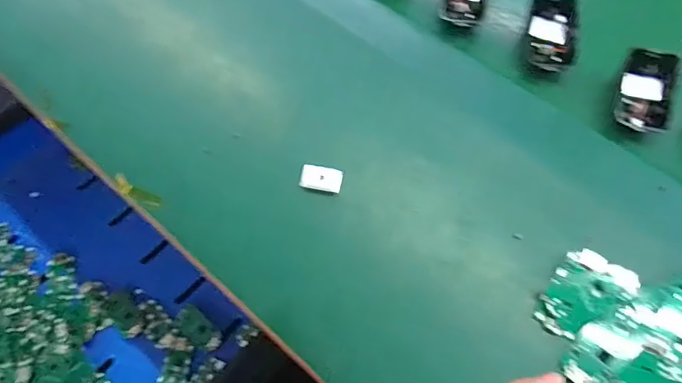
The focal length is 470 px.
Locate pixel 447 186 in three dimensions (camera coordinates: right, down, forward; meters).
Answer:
(0.087, -0.004, 0.387)

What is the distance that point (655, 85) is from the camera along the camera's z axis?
408 millimetres

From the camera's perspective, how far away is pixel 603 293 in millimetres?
335

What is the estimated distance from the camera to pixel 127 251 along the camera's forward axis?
61.0 centimetres

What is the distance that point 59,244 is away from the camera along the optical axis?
2.016 feet

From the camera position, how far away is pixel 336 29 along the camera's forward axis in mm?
479

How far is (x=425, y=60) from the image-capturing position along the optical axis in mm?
466

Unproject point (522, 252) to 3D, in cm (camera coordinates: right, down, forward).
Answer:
(13.6, 4.6, 35.7)

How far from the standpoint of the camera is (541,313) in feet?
1.113

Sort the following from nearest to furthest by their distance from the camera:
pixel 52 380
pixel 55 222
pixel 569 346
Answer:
pixel 569 346 → pixel 52 380 → pixel 55 222

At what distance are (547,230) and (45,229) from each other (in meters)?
0.606

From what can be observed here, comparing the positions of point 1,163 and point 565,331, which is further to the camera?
point 1,163

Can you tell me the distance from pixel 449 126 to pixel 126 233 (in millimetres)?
443

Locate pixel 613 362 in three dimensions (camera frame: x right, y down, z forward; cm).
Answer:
(18.3, 11.5, 31.9)

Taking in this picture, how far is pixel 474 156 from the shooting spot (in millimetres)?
406

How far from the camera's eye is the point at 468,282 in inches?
13.95

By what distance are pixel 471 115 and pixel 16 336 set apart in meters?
0.573

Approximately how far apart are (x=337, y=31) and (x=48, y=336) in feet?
1.563

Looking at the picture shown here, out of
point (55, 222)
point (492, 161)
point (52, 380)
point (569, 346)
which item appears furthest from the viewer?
point (55, 222)

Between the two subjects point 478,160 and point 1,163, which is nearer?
point 478,160

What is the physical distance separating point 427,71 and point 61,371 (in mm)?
521

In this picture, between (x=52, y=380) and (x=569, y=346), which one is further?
(x=52, y=380)

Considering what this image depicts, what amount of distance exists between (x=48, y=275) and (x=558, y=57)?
24.89 inches
